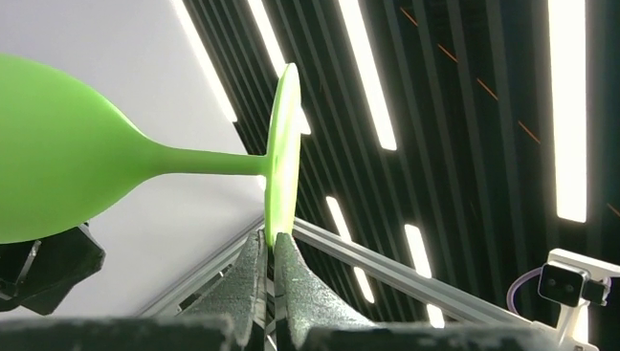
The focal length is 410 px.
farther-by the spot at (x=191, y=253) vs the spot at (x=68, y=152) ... 0.73 m
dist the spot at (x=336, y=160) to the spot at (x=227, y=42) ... 1.18 m
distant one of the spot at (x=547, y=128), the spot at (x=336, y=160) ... the spot at (x=336, y=160)
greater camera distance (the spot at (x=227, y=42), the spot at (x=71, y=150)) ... the spot at (x=227, y=42)
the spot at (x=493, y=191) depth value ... 1.98 m
